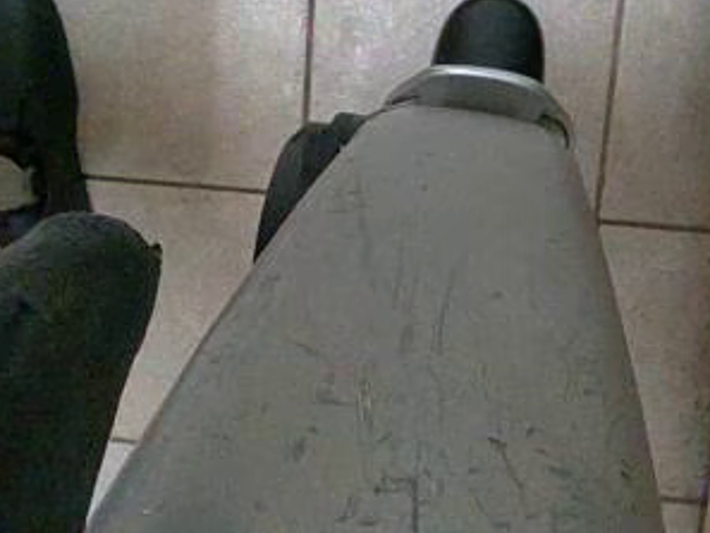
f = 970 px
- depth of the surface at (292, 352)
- Looks like 139 millimetres.
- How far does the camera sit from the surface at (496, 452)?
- Its depth is about 121 millimetres.
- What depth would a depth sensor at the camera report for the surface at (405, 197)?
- 184 millimetres, roughly.
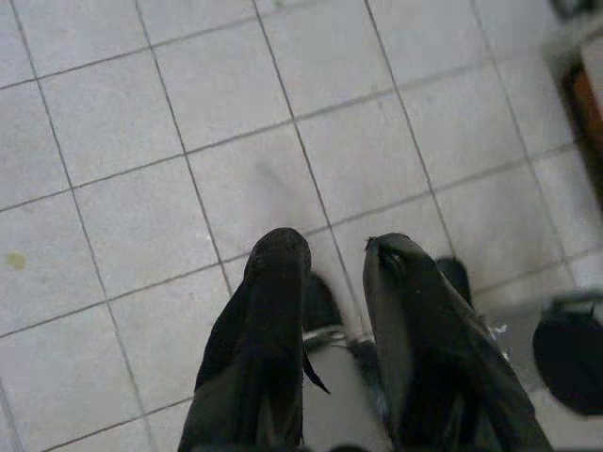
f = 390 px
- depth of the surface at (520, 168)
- Looks like 663 millimetres.
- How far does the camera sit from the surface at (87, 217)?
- Its depth is about 621 millimetres.
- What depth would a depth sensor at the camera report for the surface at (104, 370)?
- 604 millimetres, roughly.
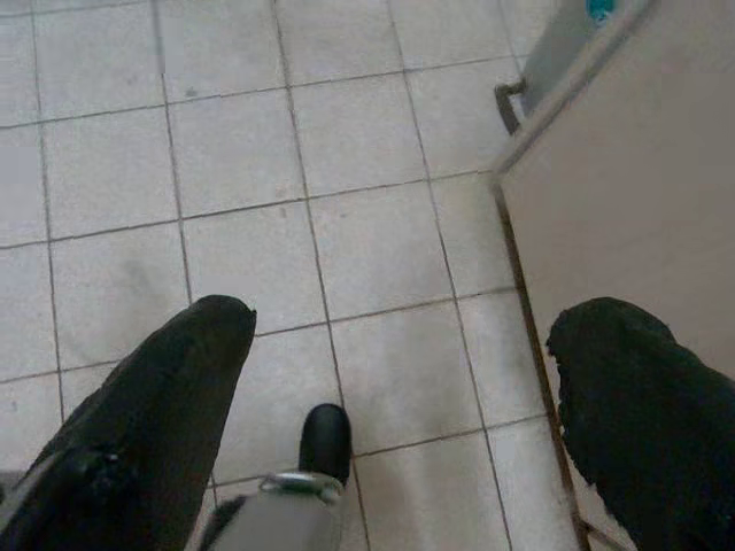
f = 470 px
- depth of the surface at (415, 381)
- Looks like 652 millimetres.
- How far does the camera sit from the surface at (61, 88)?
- Its depth is about 719 millimetres.
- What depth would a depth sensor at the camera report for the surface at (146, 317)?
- 654 millimetres, roughly.
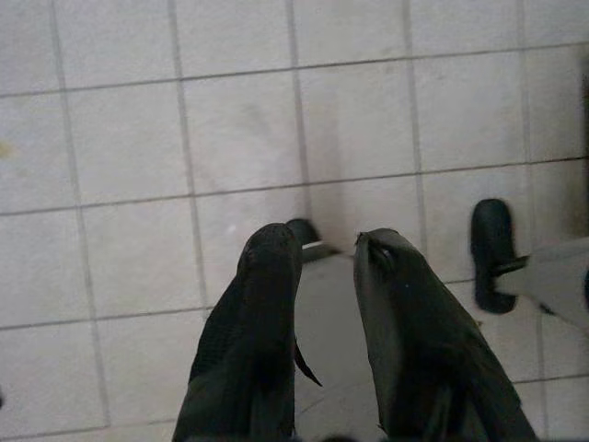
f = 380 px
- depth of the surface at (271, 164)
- Looks like 627 millimetres.
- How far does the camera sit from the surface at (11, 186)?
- Its depth is about 645 millimetres.
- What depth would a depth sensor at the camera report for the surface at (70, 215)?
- 645 millimetres, roughly.
